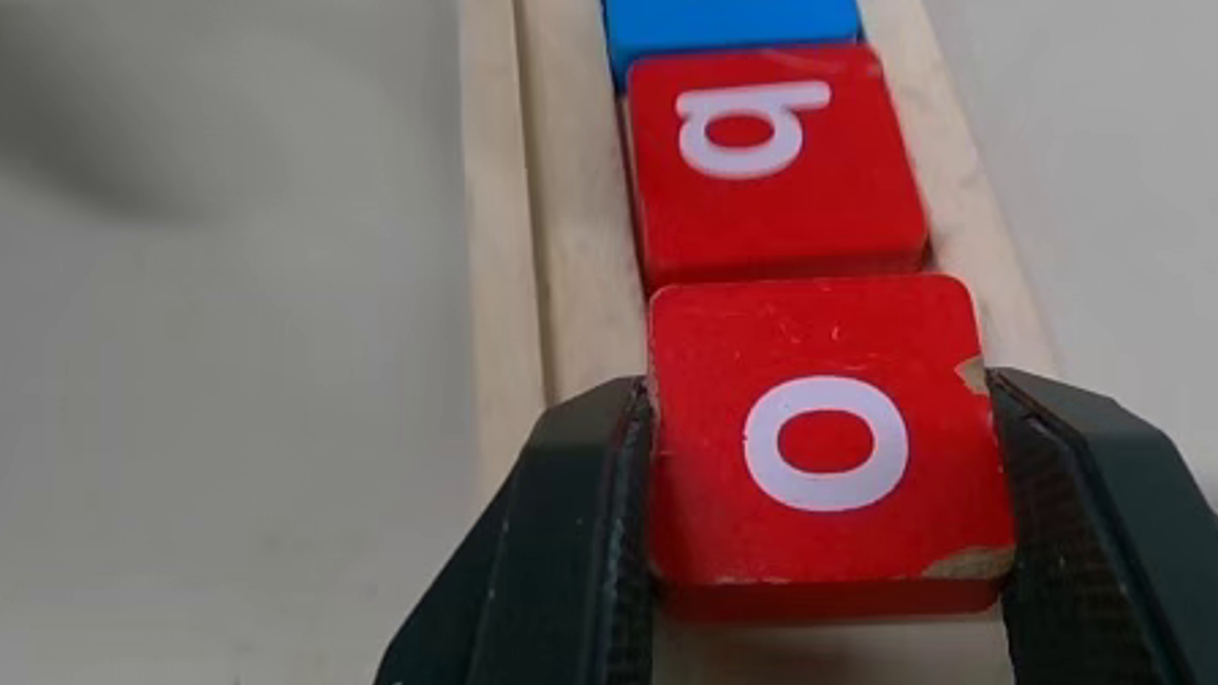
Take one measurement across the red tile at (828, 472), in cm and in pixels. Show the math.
Actual size ≈ 3.1 cm
Opposite edges: (821, 282), (835, 619)
Apparent size = √((835 − 821)² + (619 − 282)²) = 337 px
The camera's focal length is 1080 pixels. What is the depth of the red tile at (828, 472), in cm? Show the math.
Depth = focal length × actual size / apparent size = 1080 × 3.1 / 337 = 9.9 cm
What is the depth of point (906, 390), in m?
0.095
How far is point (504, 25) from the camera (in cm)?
13.9
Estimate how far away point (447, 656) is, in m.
0.064
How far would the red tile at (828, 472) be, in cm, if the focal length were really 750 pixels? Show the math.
Depth = focal length × actual size / apparent size = 750 × 3.1 / 337 = 6.9 cm
